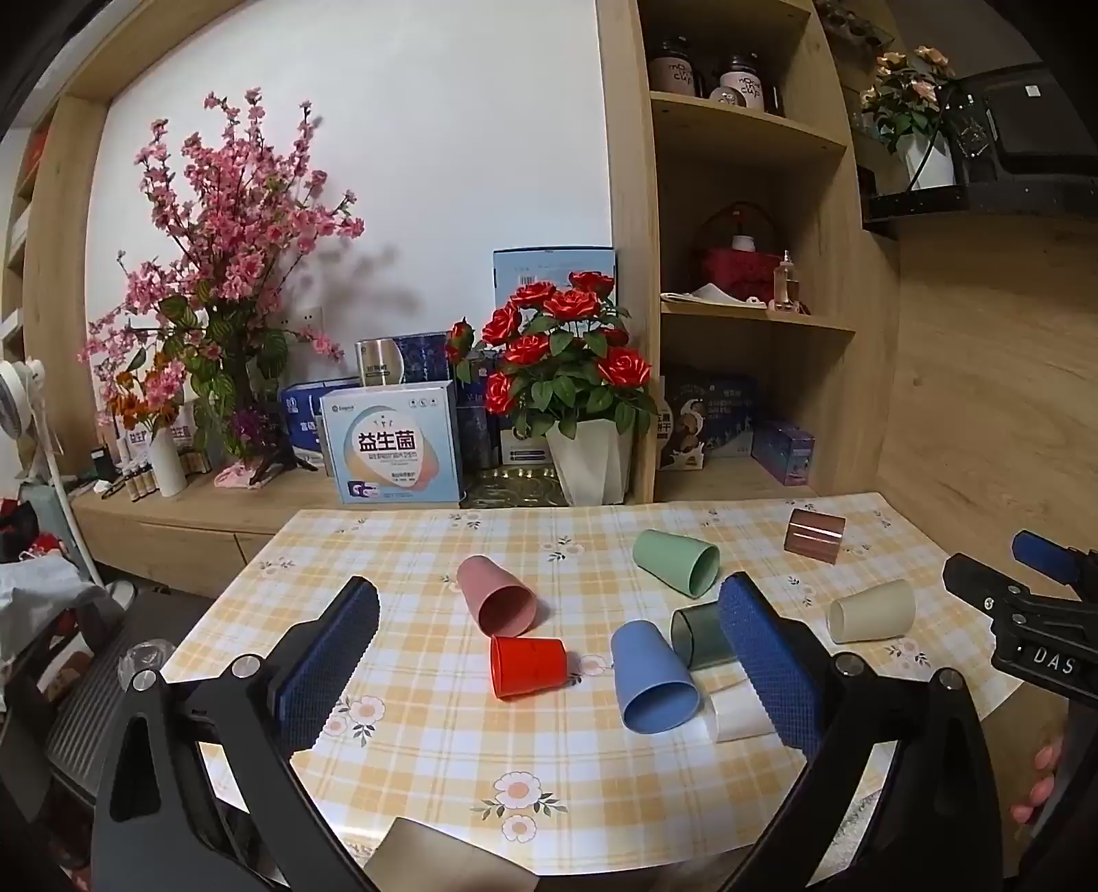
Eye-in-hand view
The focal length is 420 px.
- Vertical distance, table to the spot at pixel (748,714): 0.05 m
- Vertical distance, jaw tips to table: 0.27 m
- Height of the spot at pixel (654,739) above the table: 0.00 m
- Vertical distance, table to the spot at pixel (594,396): 0.21 m
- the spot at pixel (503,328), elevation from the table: 0.32 m
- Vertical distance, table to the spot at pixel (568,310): 0.34 m
